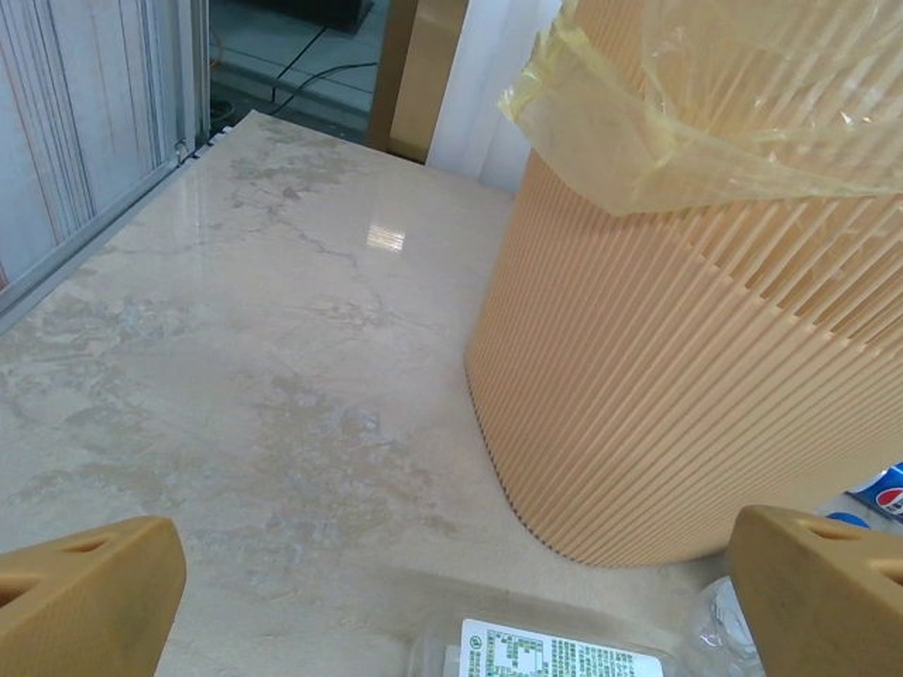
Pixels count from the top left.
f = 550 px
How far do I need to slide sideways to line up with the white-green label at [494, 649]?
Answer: right: 0.019m
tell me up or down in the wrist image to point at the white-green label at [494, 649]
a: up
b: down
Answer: b
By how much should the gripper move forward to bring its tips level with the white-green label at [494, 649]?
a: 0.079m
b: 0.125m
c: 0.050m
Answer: a
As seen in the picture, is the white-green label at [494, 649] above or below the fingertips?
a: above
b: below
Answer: b
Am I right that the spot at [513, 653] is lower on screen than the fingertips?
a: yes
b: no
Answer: a
